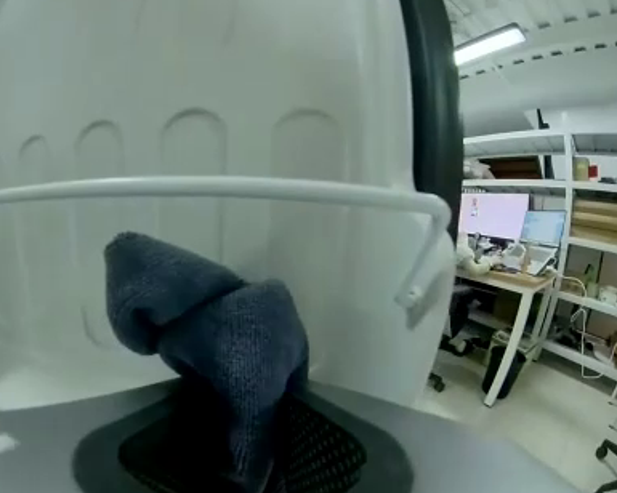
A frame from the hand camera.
Q: For this image, determine the depth of the dark cloth located at [213, 335]. Use inches. No need to be exact.
A: It's about 3 inches away.
Q: Let me know the depth of point [173, 146]. Use inches. No need to be exact.
A: Maybe 4 inches.
Q: Check: point [148, 143] nearer than 2 inches to camera? (yes/no)
A: no
